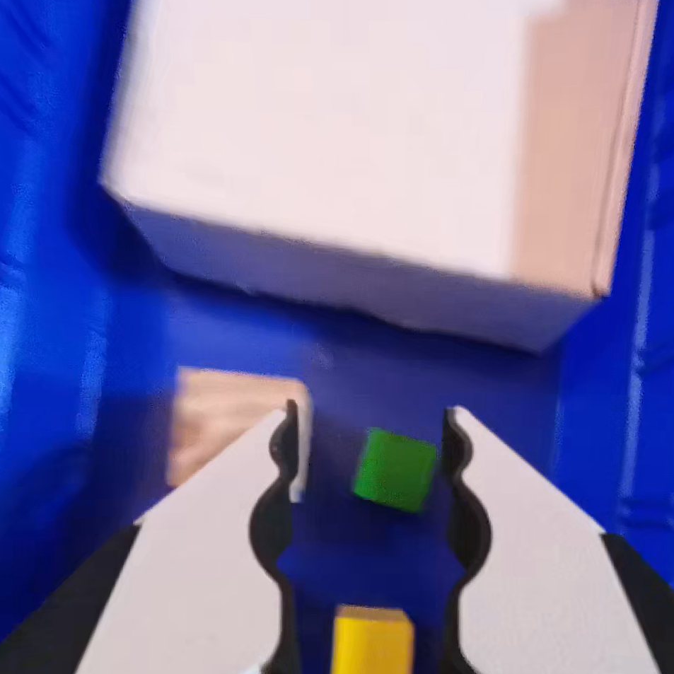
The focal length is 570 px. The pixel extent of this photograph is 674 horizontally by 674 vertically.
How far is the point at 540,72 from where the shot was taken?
0.648 ft

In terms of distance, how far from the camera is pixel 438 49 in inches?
7.90

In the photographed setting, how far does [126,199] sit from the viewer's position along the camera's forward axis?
0.189 m

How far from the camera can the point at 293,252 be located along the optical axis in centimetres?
19.5

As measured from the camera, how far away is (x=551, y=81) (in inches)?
7.74

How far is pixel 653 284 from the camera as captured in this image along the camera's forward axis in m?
0.177

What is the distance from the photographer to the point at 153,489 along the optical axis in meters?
0.216

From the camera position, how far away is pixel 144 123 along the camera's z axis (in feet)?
0.639

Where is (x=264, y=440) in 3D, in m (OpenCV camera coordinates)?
(-0.014, 0.023, 0.115)

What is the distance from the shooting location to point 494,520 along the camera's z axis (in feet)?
0.292
